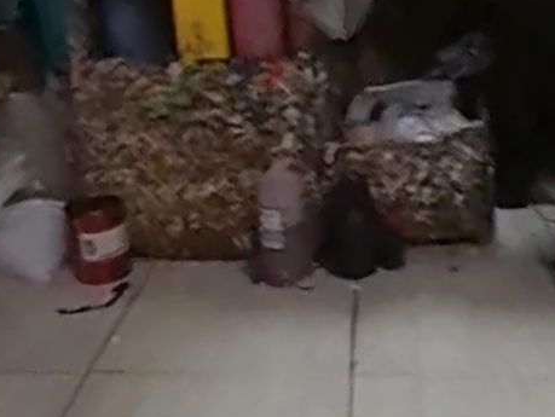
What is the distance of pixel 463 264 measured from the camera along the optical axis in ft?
4.818

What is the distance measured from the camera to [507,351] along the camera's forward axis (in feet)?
3.860

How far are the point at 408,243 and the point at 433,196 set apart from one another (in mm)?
107

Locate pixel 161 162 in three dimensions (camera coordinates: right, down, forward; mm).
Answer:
(-222, -88, 1547)

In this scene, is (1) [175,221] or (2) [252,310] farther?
(1) [175,221]

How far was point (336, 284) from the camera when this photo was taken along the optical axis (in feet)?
4.674

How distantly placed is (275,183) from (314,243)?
141mm

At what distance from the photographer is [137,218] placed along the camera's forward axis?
158.5 centimetres

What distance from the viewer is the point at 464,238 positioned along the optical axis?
153.0cm

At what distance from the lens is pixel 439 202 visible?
1.495 metres

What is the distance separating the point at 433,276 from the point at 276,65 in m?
0.477

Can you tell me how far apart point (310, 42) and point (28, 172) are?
0.735 metres

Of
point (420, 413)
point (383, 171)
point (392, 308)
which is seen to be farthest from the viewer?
point (383, 171)

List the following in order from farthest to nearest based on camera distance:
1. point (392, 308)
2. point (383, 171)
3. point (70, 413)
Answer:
point (383, 171) → point (392, 308) → point (70, 413)

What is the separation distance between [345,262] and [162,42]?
21.54 inches

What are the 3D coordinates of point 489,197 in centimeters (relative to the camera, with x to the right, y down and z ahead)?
(40.4, -2.1, 150.0)

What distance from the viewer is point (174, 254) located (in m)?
1.601

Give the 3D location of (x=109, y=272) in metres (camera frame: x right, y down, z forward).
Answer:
(-0.334, 0.128, 1.608)

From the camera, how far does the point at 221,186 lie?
5.022ft

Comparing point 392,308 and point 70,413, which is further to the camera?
point 392,308

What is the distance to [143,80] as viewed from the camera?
1.461 m

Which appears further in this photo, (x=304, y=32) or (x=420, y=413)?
(x=304, y=32)

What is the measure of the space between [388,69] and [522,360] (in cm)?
108.5
